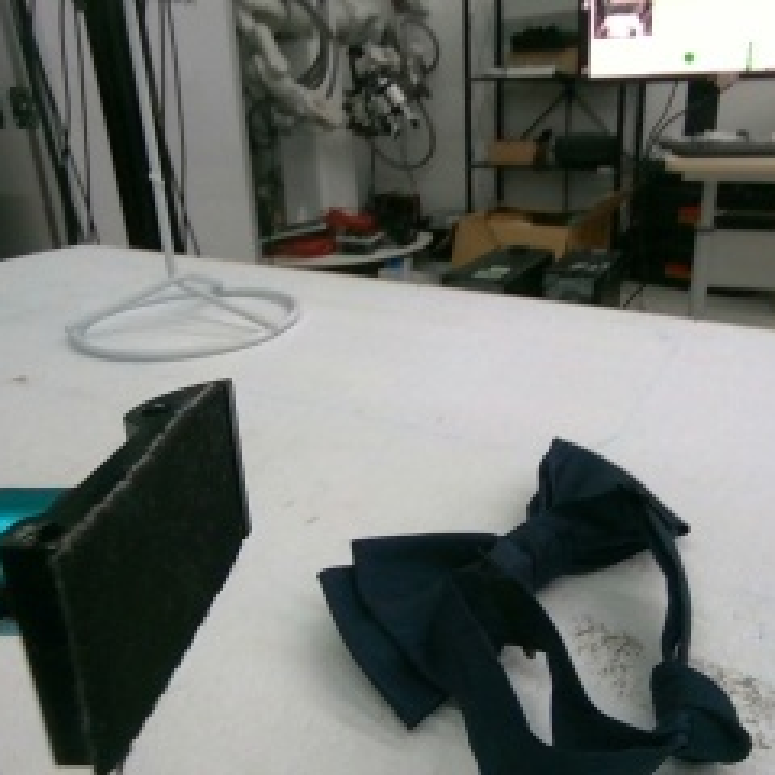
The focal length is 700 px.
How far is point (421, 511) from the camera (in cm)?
24.3
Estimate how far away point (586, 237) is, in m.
2.798
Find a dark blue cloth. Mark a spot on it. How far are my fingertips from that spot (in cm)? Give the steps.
Where the fingertips would meet: at (519, 427), depth ~ 11.2 cm
Dark blue cloth: at (434, 605), depth ~ 17.5 cm
Forward = object depth - fingertip depth = 17.5 - 11.2 = 6.3 cm
Right of the fingertips ~ -1.6 cm
Down from the fingertips ~ 4.8 cm
Total distance = sqrt(forward**2 + right**2 + down**2) = sqrt(6.3**2 + (-1.6)**2 + 4.8**2) = 8.1 cm
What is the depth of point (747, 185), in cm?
252.5
